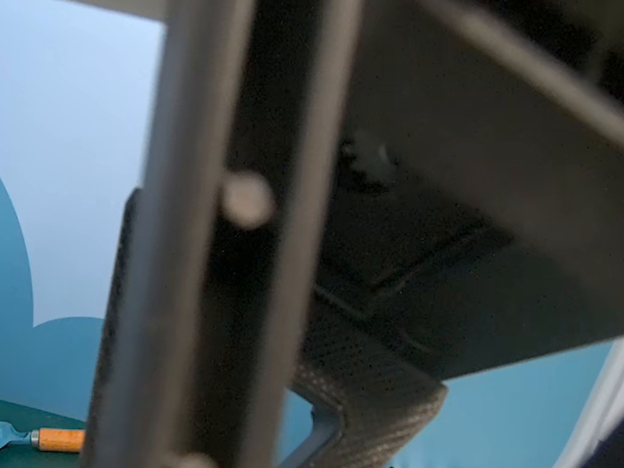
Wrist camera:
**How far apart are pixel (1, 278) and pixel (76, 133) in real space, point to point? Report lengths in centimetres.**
18.7 centimeters

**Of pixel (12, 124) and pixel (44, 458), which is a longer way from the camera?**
pixel (12, 124)

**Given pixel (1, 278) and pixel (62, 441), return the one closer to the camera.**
pixel (62, 441)

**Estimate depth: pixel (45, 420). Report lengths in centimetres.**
62.1 centimeters

